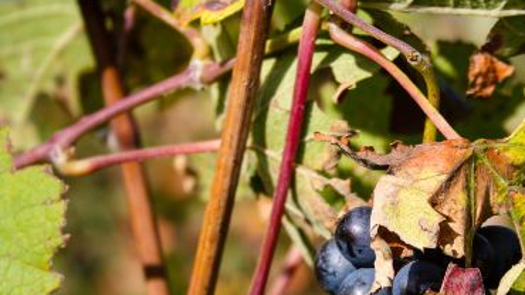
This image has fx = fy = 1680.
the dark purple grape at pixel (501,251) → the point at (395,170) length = 34mm
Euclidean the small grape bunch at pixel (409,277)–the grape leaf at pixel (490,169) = 32mm
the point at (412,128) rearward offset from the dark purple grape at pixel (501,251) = 74mm
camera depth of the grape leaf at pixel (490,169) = 403mm
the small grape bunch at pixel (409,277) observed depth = 401mm
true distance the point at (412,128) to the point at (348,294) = 84mm
